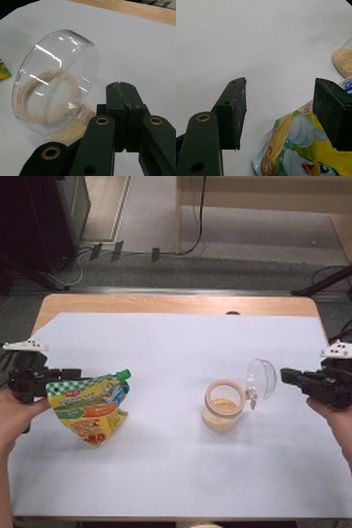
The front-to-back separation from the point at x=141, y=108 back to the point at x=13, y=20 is 471 millimetres.
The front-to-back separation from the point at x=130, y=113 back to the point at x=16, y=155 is 187 millimetres.
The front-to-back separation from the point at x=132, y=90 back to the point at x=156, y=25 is 249 millimetres.
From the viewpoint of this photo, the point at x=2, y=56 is 438 millimetres away.
